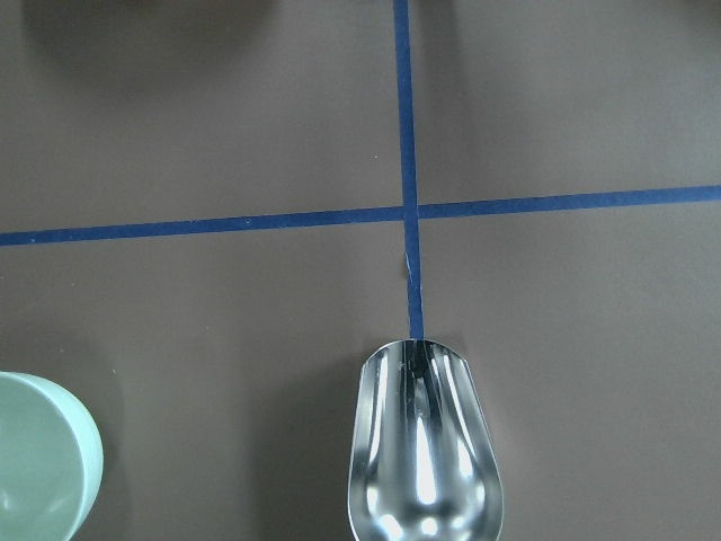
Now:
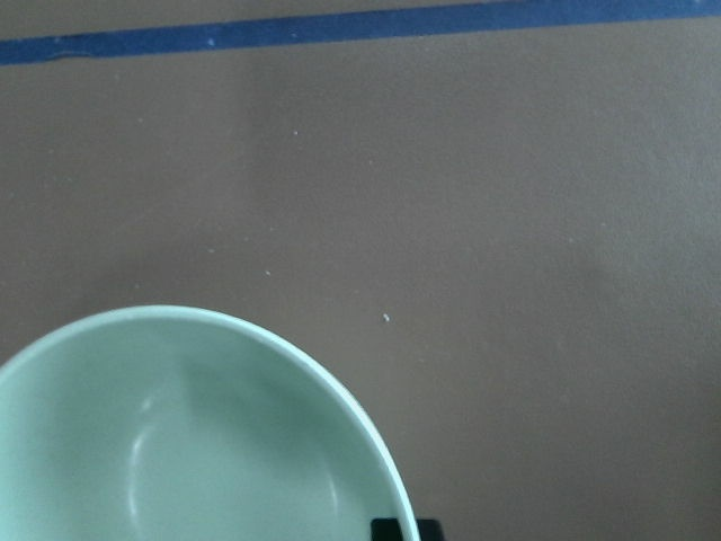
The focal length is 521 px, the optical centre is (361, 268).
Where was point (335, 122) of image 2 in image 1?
[88, 280]
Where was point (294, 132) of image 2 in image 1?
[70, 284]
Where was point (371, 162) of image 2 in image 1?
[105, 299]
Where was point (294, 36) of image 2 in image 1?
[69, 239]
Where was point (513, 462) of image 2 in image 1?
[168, 435]
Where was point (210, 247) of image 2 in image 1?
[34, 339]
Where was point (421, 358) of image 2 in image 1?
[128, 389]
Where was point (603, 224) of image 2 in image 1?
[205, 327]
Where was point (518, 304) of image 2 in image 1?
[169, 364]
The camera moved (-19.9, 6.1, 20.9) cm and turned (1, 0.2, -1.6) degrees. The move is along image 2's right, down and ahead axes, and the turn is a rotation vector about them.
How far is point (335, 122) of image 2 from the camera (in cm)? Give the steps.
Match in image 1: (88, 280)
Lens distortion: small
Without the rotation = (88, 280) rotated by (-1, -0.2, 1.6) degrees = (85, 281)
Shift in x = 85 − 335 = -250 px
Pixels from centre = 85 − 361 = -276 px
Depth = (focal length × move right − pixels from centre × move ahead) ÷ shift = (521 × (-19.9) − (-276) × 20.9) ÷ (-250) = (-10367.9 − (-5768.4)) ÷ (-250) = -4599.5 ÷ (-250) = 18.4 cm
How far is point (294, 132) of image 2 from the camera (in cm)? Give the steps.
Match in image 1: (70, 284)
Lens distortion: small
Without the rotation = (70, 284) rotated by (-1, -0.2, 1.6) degrees = (67, 285)
Shift in x = 67 − 294 = -227 px
Pixels from centre = 67 − 361 = -294 px
Depth = (focal length × move right − pixels from centre × move ahead) ÷ shift = (521 × (-19.9) − (-294) × 20.9) ÷ (-227) = (-10367.9 − (-6144.6)) ÷ (-227) = -4223.3 ÷ (-227) = 18.6 cm
